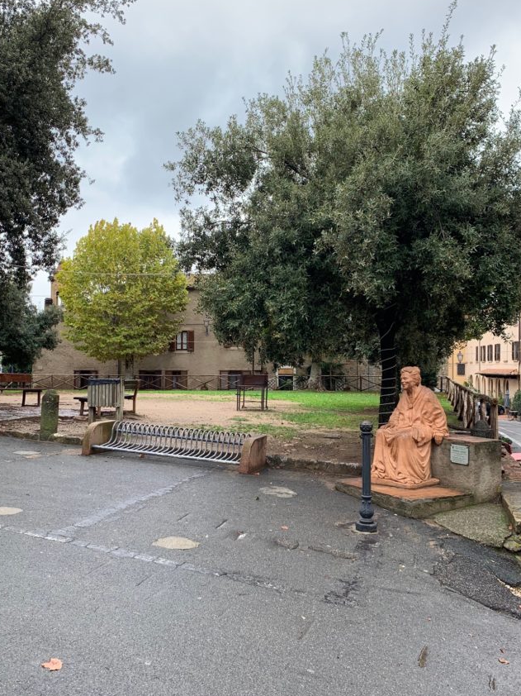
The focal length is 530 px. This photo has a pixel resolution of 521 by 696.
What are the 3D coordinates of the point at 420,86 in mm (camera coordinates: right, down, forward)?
(2431, -3972, 8231)

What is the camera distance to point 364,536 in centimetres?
500

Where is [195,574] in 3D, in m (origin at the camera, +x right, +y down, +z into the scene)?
(-0.49, 1.69, 3.89)

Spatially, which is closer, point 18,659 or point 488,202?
point 18,659

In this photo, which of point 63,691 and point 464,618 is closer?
point 63,691

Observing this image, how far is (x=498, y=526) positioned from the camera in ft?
17.4

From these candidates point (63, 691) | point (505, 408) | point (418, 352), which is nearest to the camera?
point (63, 691)

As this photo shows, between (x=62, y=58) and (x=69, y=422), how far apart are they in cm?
901

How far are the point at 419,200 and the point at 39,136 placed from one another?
1011cm

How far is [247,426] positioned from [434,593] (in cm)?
947

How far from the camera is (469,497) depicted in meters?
6.13

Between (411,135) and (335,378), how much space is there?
32.0 metres

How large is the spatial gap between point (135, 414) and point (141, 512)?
375 inches

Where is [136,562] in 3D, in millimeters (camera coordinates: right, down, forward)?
(-971, 1679, 4064)

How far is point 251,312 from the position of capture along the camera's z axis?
28.4 feet

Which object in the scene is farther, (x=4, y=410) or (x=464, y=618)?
(x=4, y=410)

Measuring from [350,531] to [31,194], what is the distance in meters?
12.2

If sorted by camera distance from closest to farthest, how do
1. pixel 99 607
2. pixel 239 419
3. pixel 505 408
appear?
1. pixel 99 607
2. pixel 239 419
3. pixel 505 408

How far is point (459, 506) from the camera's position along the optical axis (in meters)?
6.02

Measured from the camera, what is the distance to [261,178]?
10424 mm

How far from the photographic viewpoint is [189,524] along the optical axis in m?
5.16

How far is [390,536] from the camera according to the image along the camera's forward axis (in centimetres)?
502

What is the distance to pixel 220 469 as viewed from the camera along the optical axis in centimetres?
802
